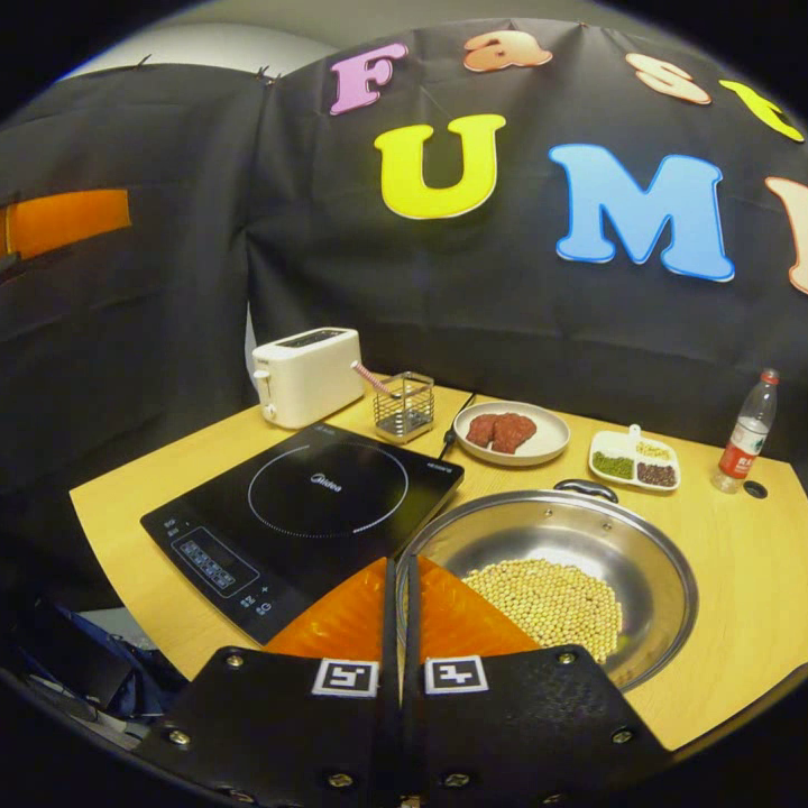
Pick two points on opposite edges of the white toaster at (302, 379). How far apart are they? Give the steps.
Actual size ~ 18.7 cm
Endpoints: (258, 392), (350, 366)
Apparent size = sqrt((350 - 258)**2 + (392 - 366)**2) = 96 px
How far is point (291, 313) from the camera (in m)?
0.984
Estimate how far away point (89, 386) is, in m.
0.816
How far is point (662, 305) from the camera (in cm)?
50.5
